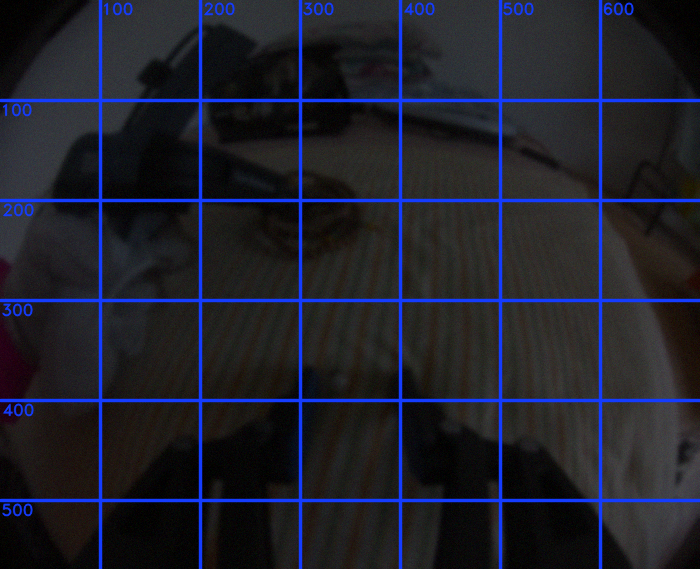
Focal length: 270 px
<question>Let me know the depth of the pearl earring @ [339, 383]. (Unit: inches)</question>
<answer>4.7</answer>
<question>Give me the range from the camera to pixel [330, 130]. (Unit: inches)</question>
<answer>13.0</answer>
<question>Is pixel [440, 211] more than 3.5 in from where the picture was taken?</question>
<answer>Yes</answer>
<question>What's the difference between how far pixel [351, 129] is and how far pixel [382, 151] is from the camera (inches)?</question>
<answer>3.2</answer>
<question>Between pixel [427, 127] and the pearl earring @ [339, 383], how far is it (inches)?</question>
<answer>14.5</answer>
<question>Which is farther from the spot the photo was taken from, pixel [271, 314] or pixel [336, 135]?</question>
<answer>pixel [336, 135]</answer>
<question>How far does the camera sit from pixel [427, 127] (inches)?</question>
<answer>12.4</answer>
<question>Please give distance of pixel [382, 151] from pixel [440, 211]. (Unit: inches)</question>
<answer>5.2</answer>
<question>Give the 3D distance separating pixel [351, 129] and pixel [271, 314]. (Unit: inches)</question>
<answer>13.5</answer>
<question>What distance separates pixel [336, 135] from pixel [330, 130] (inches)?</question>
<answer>0.5</answer>
